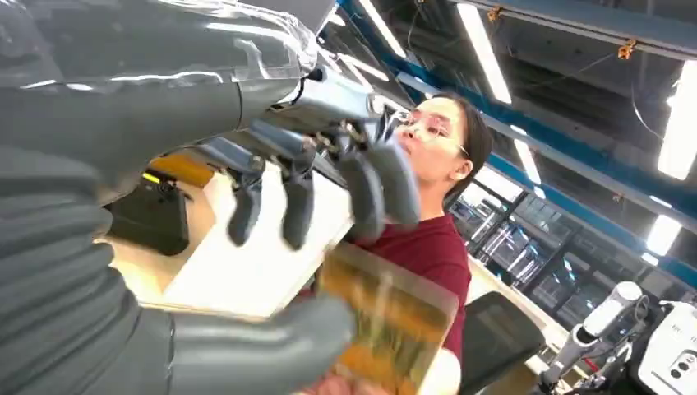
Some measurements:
Q1. Say the depth of the spot at <166, 189>. Measure in cm.
A1. 63.5 cm

Q2. How far does the camera sit from the spot at <208, 206>? Measure in cm.
A2. 85.9 cm

Q3. Now find how far the spot at <167, 219> is from the spot at <249, 253>. Measure in cm.
A3. 17.2 cm

Q4. What's the depth to the spot at <249, 253>? Measure in cm.
A4. 52.0 cm

Q5. Check which of the spot at <572, 350> and the spot at <167, 219> is farther from the camera.
A5. the spot at <572, 350>

Q6. In terms of depth, which comes first from the camera: the spot at <502, 371> or the spot at <618, 297>?
A6. the spot at <502, 371>

Q7. What's the as-the-crow-flies distance from the spot at <502, 371> to the spot at <572, 350>? Measure in cm.
A7. 131.2 cm

